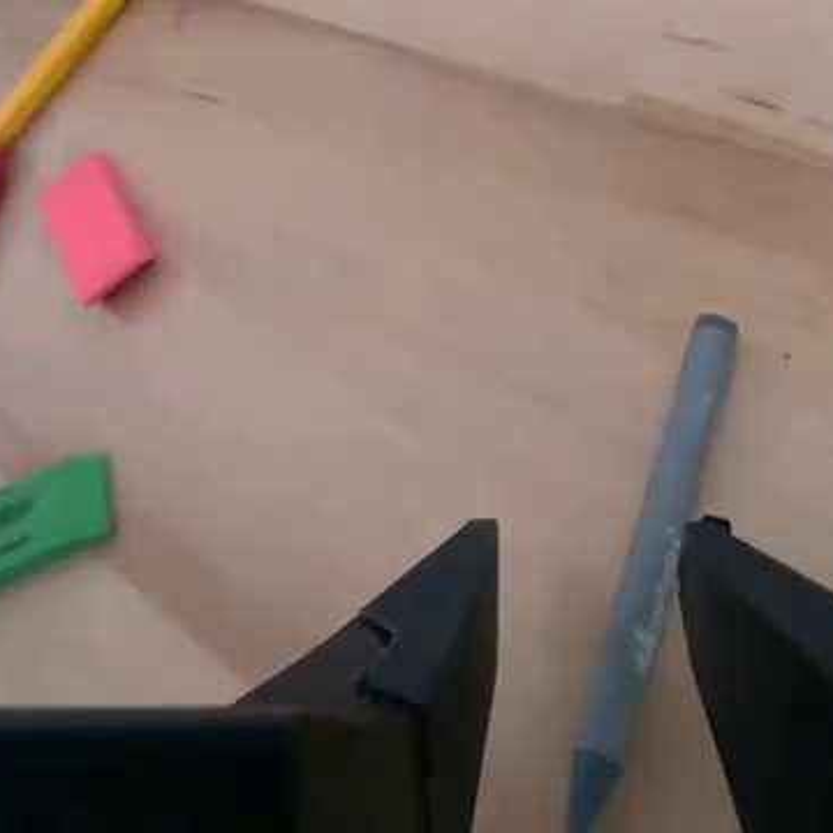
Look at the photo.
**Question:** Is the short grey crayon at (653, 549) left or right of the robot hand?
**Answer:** right

